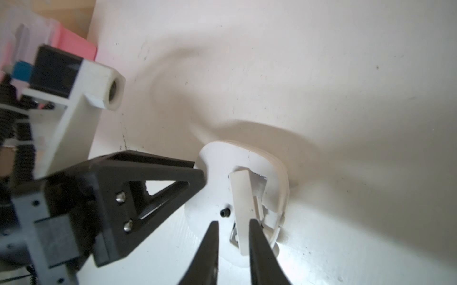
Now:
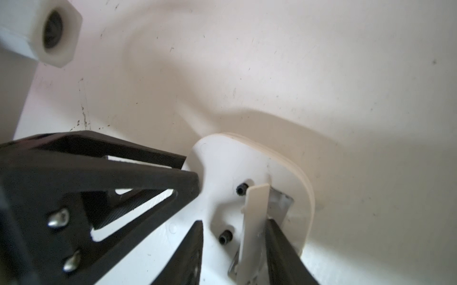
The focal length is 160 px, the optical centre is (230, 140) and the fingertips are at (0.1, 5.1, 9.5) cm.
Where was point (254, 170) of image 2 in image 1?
[240, 162]
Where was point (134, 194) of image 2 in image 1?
[161, 193]
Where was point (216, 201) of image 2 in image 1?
[217, 189]
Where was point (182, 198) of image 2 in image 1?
[193, 188]
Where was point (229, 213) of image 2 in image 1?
[226, 196]
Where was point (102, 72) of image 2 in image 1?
[136, 107]
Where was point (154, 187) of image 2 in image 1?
[174, 180]
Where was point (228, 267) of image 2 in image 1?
[229, 235]
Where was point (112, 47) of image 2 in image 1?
[142, 87]
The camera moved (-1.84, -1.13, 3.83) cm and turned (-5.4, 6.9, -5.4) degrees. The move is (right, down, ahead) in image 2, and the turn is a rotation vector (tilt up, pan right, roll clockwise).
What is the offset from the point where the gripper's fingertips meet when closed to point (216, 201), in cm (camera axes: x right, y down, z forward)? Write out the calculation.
Match in image 1: (217, 189)
Lens distortion: small
Corrected for the turn = (217, 189) rotated by (5.4, -6.9, 5.4) degrees = (194, 171)
Shift in y = 171 - 201 = -30 px
Pixels from centre = 171 - 140 = 31 px
Depth = (focal length × move down - pixels from centre × move ahead) / shift = (160 × (-1.13) - 31 × 3.83) / (-30) = (-180.8 - 118.73) / (-30) = -299.53 / (-30) = 10.0 cm
Right of the camera ≈ -0.9 cm
Down from the camera ≈ 3.6 cm
Offset = (right, down, depth) - fingertips = (-0.9, 3.6, 10.0) - (0.1, 5.1, 9.5) = (-1.0, -1.5, 0.5) cm
Is that point where the fingertips would close? maybe
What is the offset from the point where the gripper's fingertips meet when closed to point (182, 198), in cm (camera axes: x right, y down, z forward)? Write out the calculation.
Match in image 1: (193, 188)
Lens distortion: small
Corrected for the turn = (193, 188) rotated by (5.4, -6.9, 5.4) degrees = (169, 169)
Shift in y = 169 - 198 = -29 px
Pixels from centre = 169 - 140 = 29 px
Depth = (focal length × move down - pixels from centre × move ahead) / shift = (160 × (-1.13) - 29 × 3.83) / (-29) = (-180.8 - 111.07) / (-29) = -291.87 / (-29) = 10.1 cm
Right of the camera ≈ -3.1 cm
Down from the camera ≈ 3.5 cm
Offset = (right, down, depth) - fingertips = (-3.1, 3.5, 10.1) - (0.1, 5.1, 9.5) = (-3.2, -1.6, 0.6) cm
Is that point where the fingertips would close? maybe
